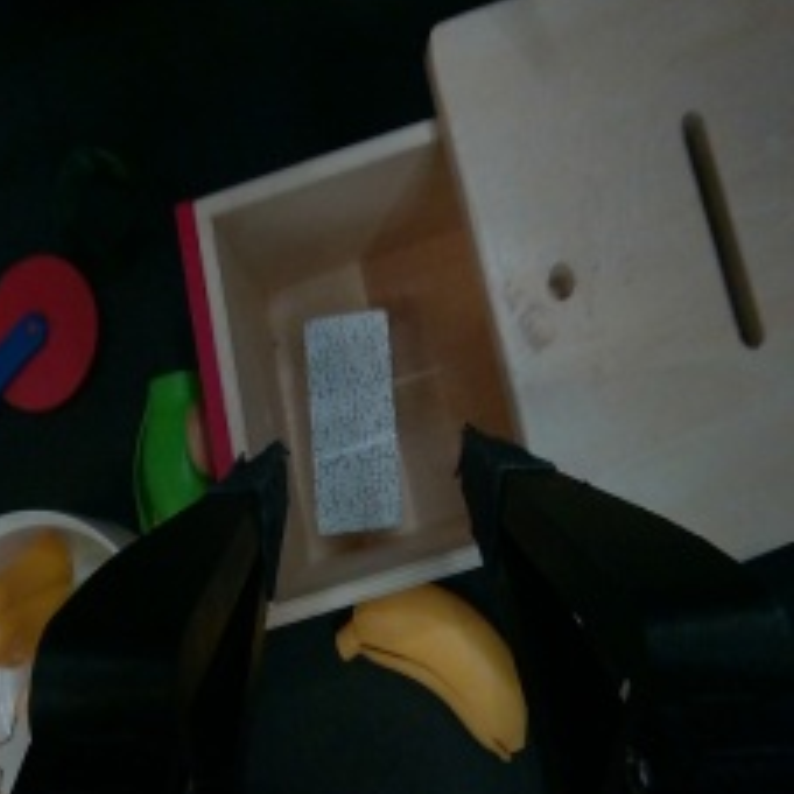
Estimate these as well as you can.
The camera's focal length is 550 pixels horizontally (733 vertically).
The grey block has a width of four centimetres.
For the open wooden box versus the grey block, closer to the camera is the grey block.
